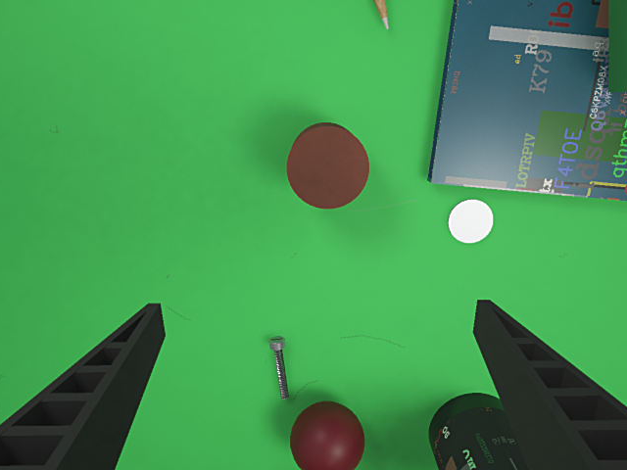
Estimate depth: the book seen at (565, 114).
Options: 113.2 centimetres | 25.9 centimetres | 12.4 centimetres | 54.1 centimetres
25.9 centimetres
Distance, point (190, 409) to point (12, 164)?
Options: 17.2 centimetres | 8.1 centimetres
17.2 centimetres
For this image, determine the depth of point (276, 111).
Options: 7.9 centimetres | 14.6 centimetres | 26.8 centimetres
26.8 centimetres
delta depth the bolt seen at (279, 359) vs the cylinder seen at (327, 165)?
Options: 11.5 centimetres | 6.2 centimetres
6.2 centimetres
